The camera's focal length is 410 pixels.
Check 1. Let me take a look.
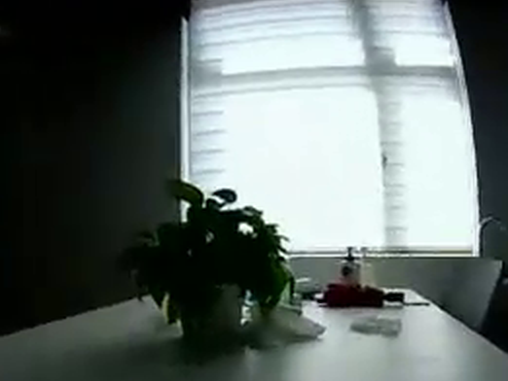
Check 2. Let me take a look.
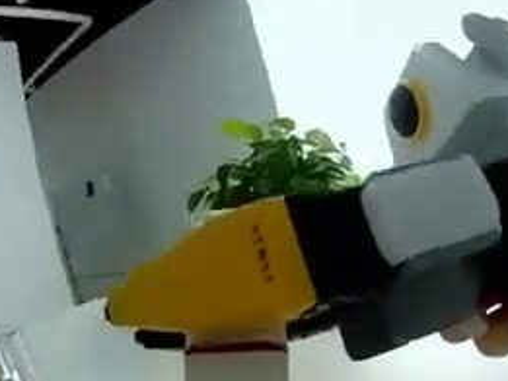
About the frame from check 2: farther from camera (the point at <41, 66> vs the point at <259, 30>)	The point at <41, 66>
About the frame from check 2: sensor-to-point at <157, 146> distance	2.92 m
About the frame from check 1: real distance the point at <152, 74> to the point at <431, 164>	1.84 m
